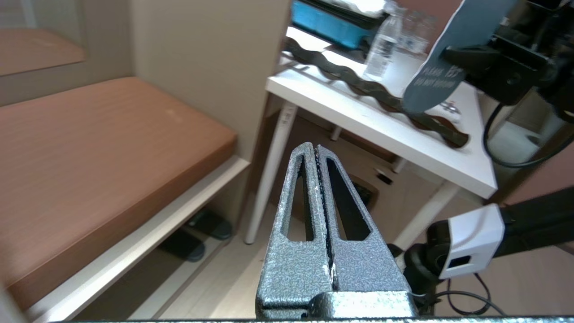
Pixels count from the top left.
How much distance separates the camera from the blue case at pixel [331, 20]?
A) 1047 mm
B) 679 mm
A) 1047 mm
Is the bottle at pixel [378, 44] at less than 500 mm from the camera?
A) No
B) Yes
A) No
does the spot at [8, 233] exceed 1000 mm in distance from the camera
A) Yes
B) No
B) No
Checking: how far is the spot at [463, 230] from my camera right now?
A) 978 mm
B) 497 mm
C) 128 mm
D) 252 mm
B) 497 mm
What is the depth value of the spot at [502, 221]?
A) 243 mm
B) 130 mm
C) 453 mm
C) 453 mm
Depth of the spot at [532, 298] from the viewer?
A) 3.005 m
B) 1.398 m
B) 1.398 m
